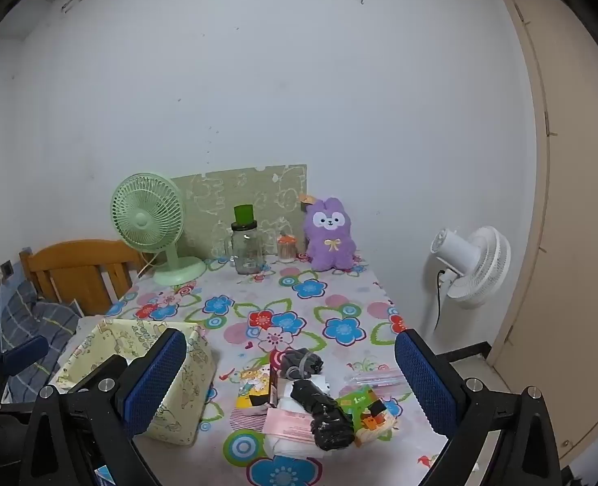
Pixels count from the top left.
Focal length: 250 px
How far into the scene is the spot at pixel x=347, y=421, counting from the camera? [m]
about 0.223 meters
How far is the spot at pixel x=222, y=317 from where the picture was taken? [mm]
about 499 millimeters
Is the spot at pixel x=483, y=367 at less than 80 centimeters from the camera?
no
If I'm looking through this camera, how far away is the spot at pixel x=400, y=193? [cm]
about 77.8 centimeters
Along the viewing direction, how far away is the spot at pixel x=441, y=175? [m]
about 0.761 meters
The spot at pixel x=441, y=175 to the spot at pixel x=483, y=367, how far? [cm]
about 110.7 centimeters
